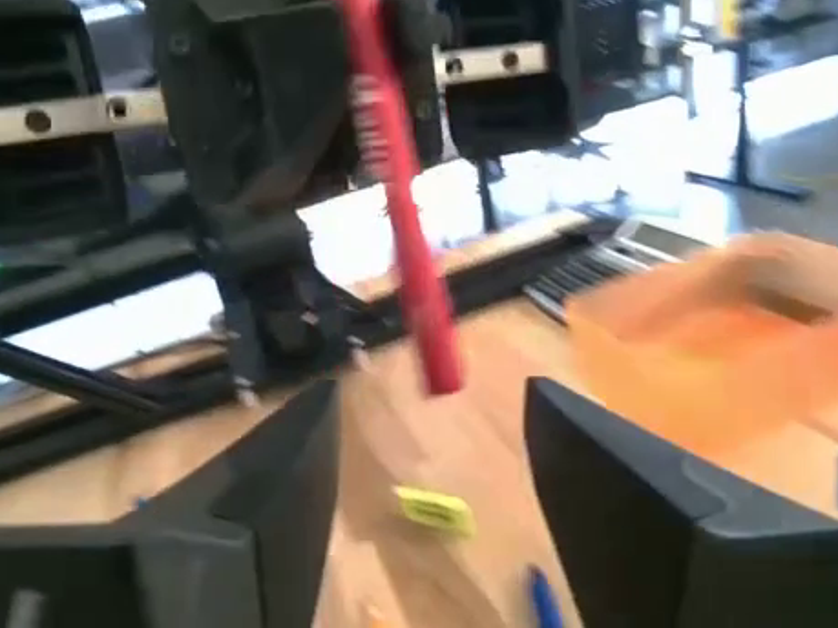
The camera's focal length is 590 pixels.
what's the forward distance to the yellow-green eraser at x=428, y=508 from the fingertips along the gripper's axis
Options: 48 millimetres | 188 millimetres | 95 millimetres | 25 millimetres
188 millimetres
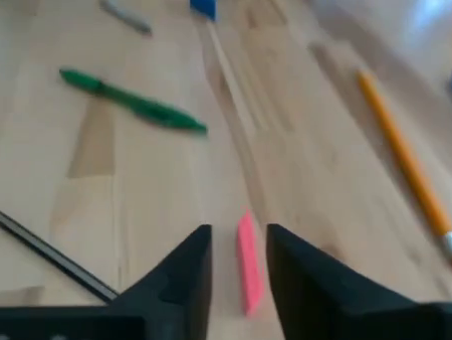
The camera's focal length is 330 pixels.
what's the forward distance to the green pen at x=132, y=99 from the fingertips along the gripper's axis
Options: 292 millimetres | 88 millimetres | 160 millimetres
160 millimetres
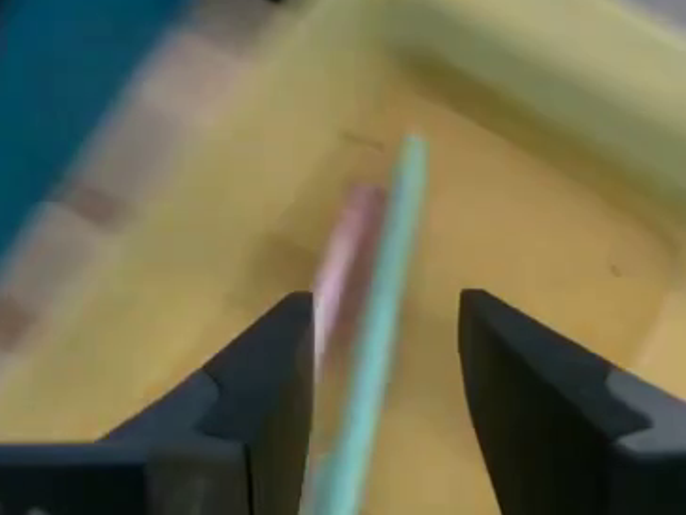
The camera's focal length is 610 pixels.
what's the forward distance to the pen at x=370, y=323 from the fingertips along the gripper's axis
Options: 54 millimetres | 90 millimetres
54 millimetres
